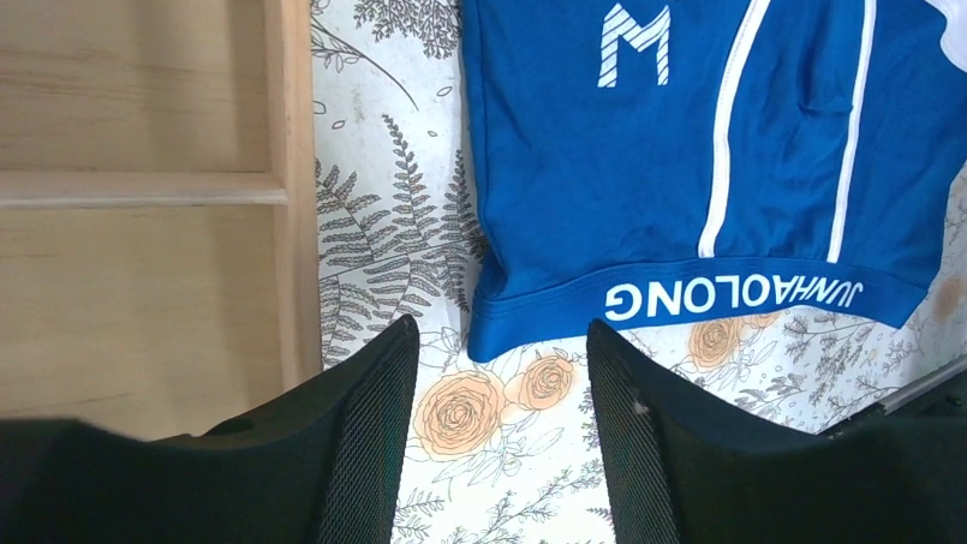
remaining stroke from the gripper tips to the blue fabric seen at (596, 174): 0.08 metres
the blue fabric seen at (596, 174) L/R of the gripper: Right
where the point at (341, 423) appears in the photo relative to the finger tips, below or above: Below
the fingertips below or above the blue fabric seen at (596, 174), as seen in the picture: Below
